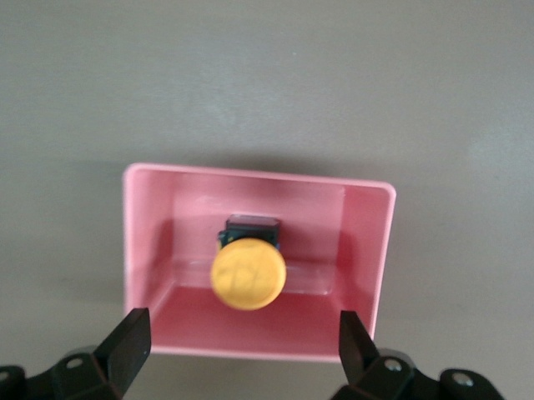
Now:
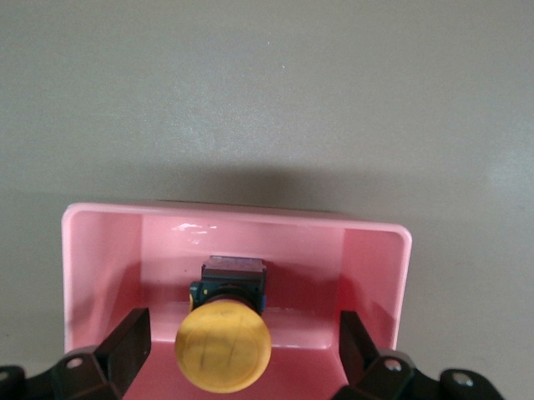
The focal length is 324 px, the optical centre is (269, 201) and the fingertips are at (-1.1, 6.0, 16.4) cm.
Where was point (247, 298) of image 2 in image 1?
[266, 240]
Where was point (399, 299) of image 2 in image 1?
[384, 244]
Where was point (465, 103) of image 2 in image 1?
[451, 86]
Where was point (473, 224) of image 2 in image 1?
[454, 191]
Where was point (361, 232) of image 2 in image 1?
[355, 188]
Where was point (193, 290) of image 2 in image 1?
[221, 237]
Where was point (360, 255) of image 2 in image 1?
[355, 211]
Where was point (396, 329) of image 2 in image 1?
[381, 270]
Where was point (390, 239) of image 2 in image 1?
[378, 194]
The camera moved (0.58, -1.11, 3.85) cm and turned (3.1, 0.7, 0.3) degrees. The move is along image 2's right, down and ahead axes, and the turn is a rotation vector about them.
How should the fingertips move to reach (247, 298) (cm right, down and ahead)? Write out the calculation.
Same point in image 1: (266, 240)
Lens distortion: small
Corrected for the turn = (266, 240) rotated by (-3.1, -0.7, -0.3) degrees = (262, 258)
Shift in y = 258 − 298 = -40 px
Pixels from centre = 258 − 201 = 57 px
Depth = (focal length × move down − pixels from centre × move ahead) ÷ shift = (324 × (-1.11) − 57 × 3.85) ÷ (-40) = (-359.64 − 219.45) ÷ (-40) = -579.09 ÷ (-40) = 14.5 cm
Right of the camera = (x − centre x) × depth ÷ focal length = (247 − 269) × 14.5 ÷ 324 = -1.0 cm
Down from the camera = (y − centre y) × depth ÷ focal length = (298 − 201) × 14.5 ÷ 324 = 4.3 cm
Offset = (right, down, depth) − fingertips = (-1.0, 4.3, 14.5) − (-1.1, 6.0, 16.4) = (0.1, -1.7, -1.9) cm
Between the fingers? maybe
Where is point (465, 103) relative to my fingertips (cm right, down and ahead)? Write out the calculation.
Same point in image 1: (451, 86)
Lens distortion: small
Corrected for the turn = (451, 86) rotated by (-3.1, -0.7, -0.3) degrees = (442, 105)
Shift in x = 442 − 465 = -23 px
Pixels from centre = 442 − 269 = 173 px
Depth = (focal length × move right − pixels from centre × move ahead) ÷ shift = (324 × 0.58 − 173 × 3.85) ÷ (-23) = (187.92 − 666.05) ÷ (-23) = -478.13 ÷ (-23) = 20.8 cm
Right of the camera ≈ 12.8 cm
Down from the camera ≈ -6.4 cm
Offset = (right, down, depth) − fingertips = (12.8, -6.4, 20.8) − (-1.1, 6.0, 16.4) = (13.9, -12.4, 4.4) cm
Between the fingers? no
